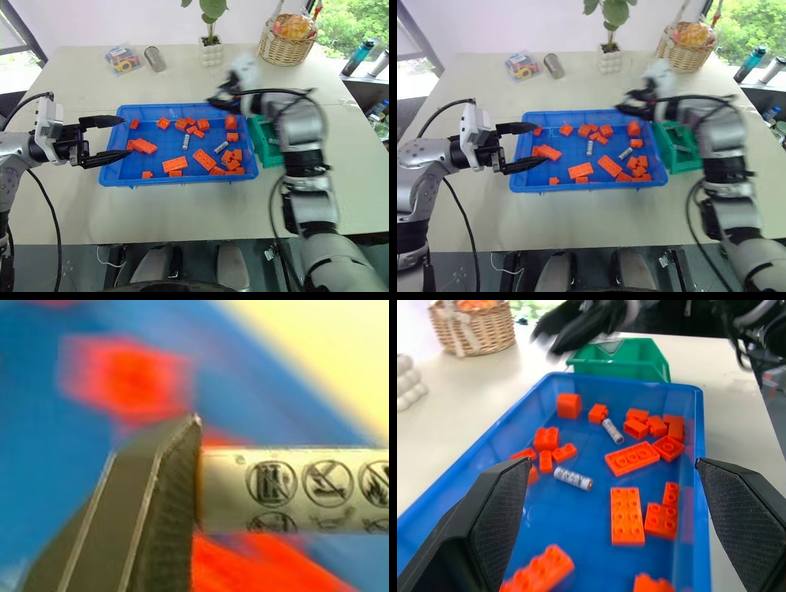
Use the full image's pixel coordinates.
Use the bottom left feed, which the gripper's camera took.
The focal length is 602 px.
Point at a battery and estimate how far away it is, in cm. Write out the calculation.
Pixel: (347, 490)
Edge pixels: (347, 448), (347, 532)
Apparent size = 532 - 448 = 84 px
Actual size ≈ 1.3 cm
Distance = focal length · actual size / apparent size = 602 · 1.3 / 84 = 9.3 cm
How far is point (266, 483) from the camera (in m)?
0.094
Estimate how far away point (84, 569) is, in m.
0.064
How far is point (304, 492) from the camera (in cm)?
9.3
